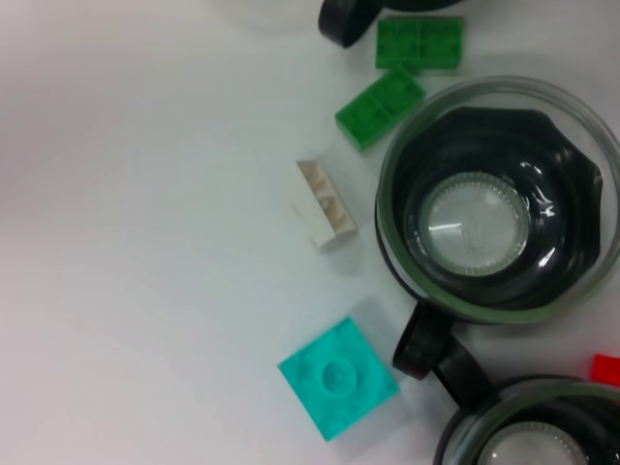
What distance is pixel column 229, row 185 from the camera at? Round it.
23cm
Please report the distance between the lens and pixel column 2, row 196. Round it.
24cm
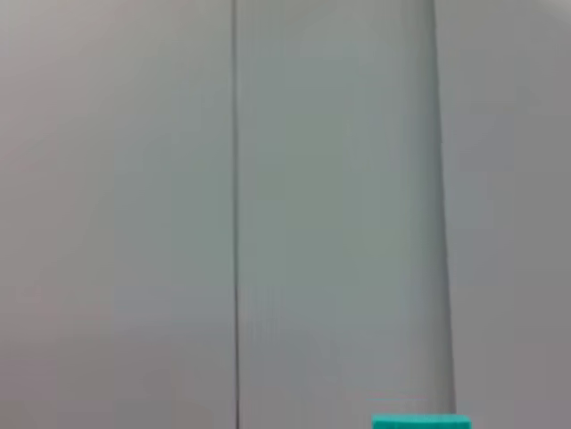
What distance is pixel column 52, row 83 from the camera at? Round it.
74cm
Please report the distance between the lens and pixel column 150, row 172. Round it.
76cm
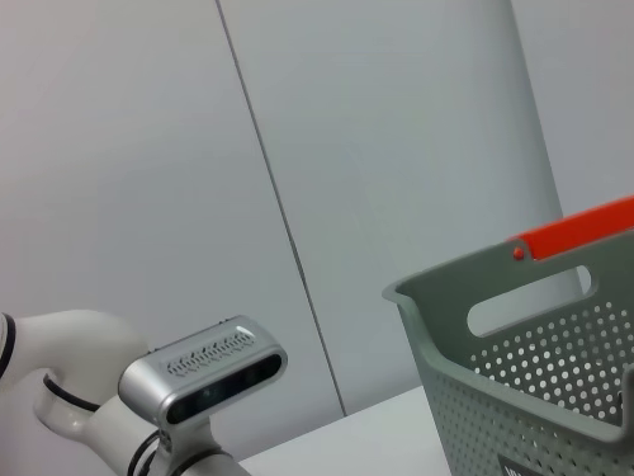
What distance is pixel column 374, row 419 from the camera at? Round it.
86cm
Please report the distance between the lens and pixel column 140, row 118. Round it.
83cm
